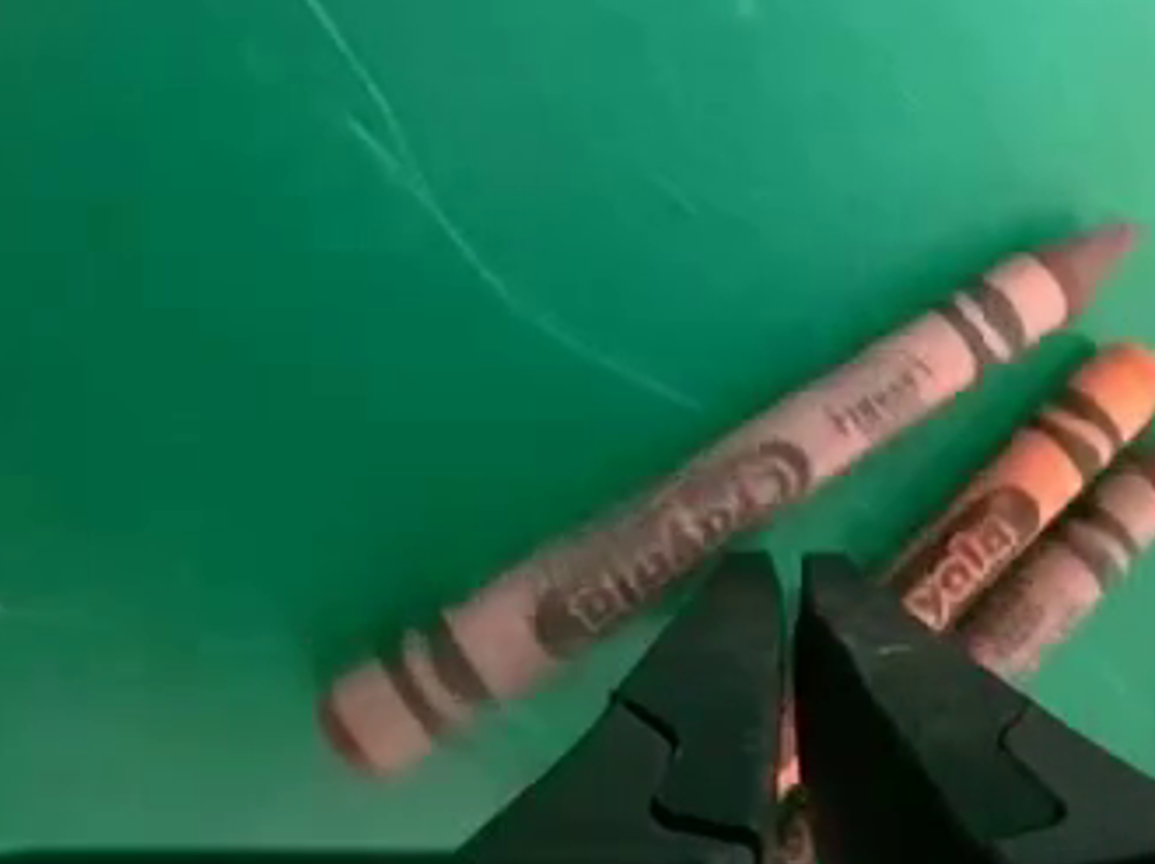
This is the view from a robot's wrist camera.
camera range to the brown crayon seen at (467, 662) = 10.0 cm
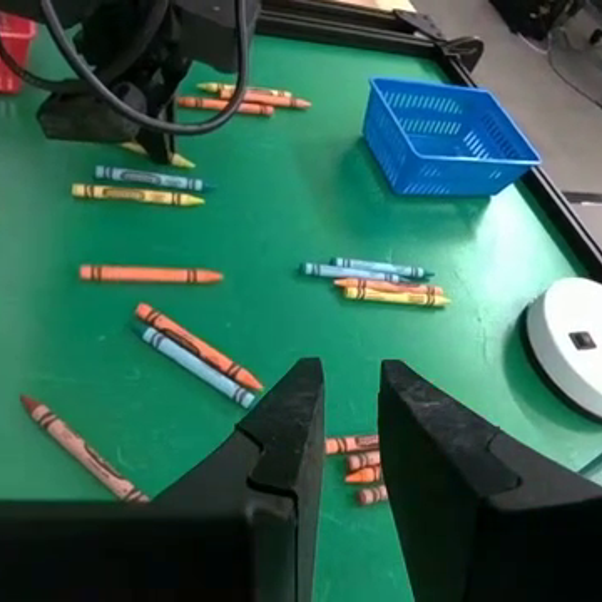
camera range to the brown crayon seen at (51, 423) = 28.1 cm
